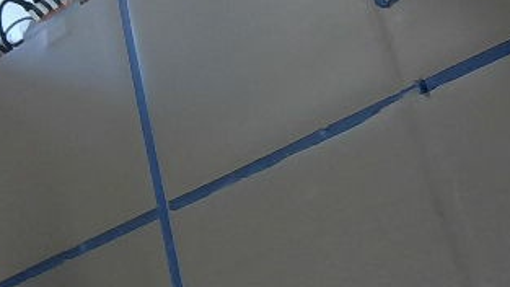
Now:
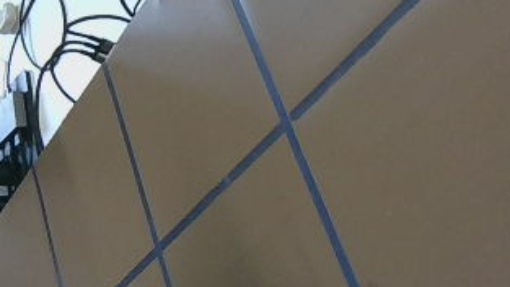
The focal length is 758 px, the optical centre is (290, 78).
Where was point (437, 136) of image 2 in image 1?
[313, 266]
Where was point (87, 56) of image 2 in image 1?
out of view
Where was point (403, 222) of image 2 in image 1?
out of view
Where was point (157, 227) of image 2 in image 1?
out of view
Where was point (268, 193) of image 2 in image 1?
[125, 271]
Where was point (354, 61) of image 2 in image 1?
[247, 173]
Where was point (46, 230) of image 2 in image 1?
out of view
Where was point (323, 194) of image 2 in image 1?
out of view
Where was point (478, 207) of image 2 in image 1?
out of view
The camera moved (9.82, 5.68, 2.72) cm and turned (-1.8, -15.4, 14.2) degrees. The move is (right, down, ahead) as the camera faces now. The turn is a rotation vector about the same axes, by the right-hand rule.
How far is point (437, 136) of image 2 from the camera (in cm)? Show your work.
In image 1: (313, 266)
Lens distortion: small
With the camera's turn undone = (313, 266) rotated by (1.8, 15.4, -14.2) degrees = (566, 213)
Shift in x = 566 - 437 = 129 px
Pixels from centre = 566 - 290 = 276 px
Depth = (focal length * move right - pixels from centre * move ahead) / shift = (758 * 9.82 - 276 * 2.72) / 129 = (7443.56 - 750.72) / 129 = 6692.84 / 129 = 51.9 cm
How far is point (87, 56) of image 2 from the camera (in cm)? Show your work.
In image 1: out of view, so can't triangulate
Estimated depth ~ 98.6 cm
